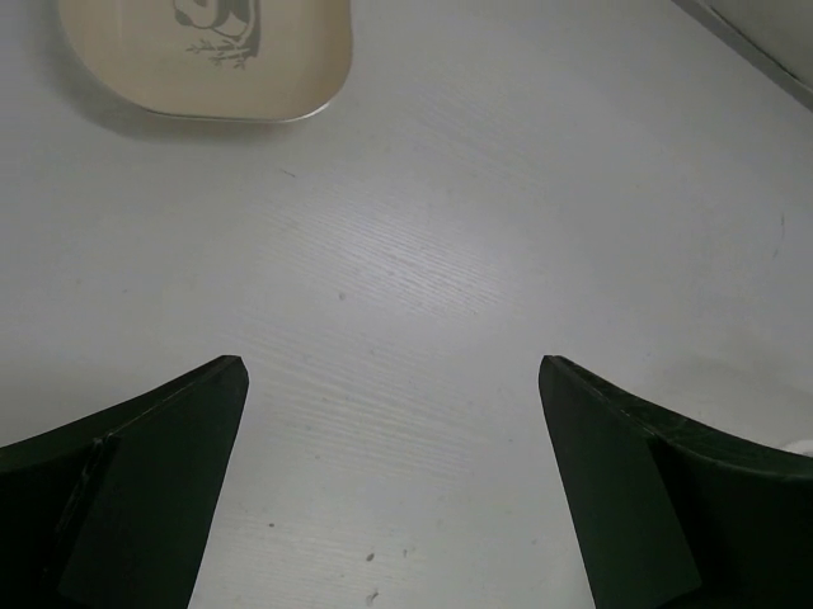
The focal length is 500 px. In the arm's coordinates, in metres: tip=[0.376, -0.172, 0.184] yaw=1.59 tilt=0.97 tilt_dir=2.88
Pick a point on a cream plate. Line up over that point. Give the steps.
Cream plate: pixel (249, 60)
Where the gripper would land: (299, 344)
Offset right in the picture ≈ -0.031 m
Offset up in the picture ≈ 0.169 m
Picture right, in the arm's axes = (cos(yaw), sin(yaw)) = (cos(1.59), sin(1.59)) = (-0.019, 1.000)
Picture up, in the arm's axes = (-sin(yaw), cos(yaw)) = (-1.000, -0.019)
Move = offset right × picture right + offset up × picture up = -0.031 × (-0.019, 1.000) + 0.169 × (-1.000, -0.019) = (-0.168, -0.034) m
Target = tip + move = (0.376, -0.172) + (-0.168, -0.034) = (0.208, -0.206) m
Distance to move = √((-0.168)² + (-0.034)²) = 0.171 m
Lined up before the move (within 0.02 m)? 0.171 ≥ 0.02, so no
